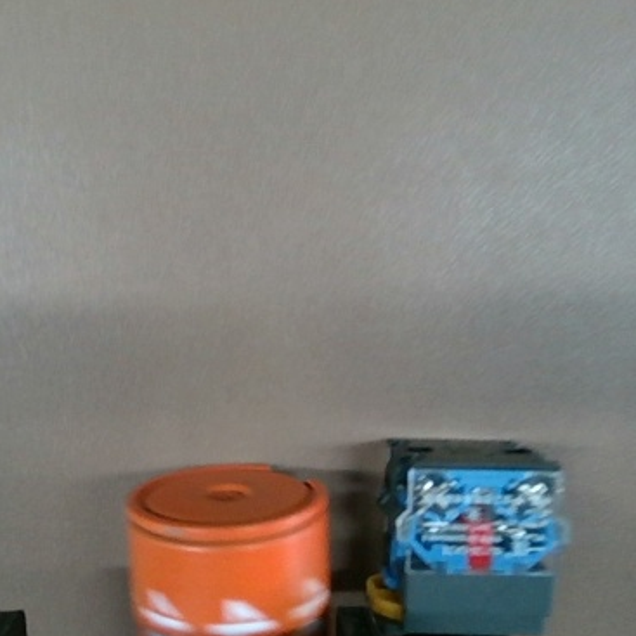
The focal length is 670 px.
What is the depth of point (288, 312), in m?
0.17
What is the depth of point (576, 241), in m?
0.16
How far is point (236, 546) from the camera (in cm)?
13.5
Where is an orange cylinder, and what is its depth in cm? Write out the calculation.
Location: (229, 539)
Endpoints: (139, 629), (326, 626)
Size in pixels = √((326 - 139)² + (629 - 626)²) = 187 px
True size ≈ 4.1 cm
Depth = focal length · true size / size in pixels = 670 · 4.1 / 187 = 14.7 cm
